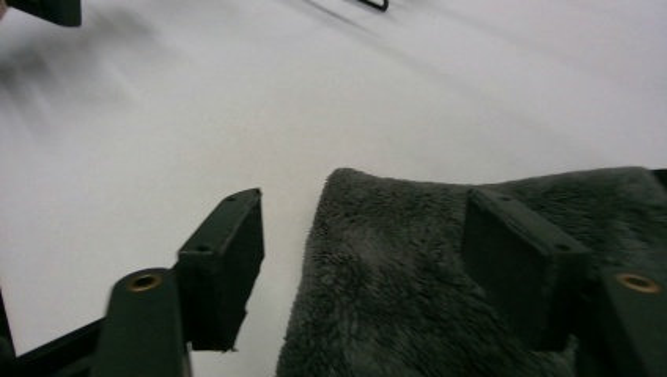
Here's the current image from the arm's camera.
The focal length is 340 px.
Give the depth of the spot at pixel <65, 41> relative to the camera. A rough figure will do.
About 13 in.

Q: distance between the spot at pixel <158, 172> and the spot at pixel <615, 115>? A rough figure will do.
Best guess: 11 in.

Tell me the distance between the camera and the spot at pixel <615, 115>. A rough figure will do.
8 in, roughly.

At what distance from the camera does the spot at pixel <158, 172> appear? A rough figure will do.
Close to 9 in.

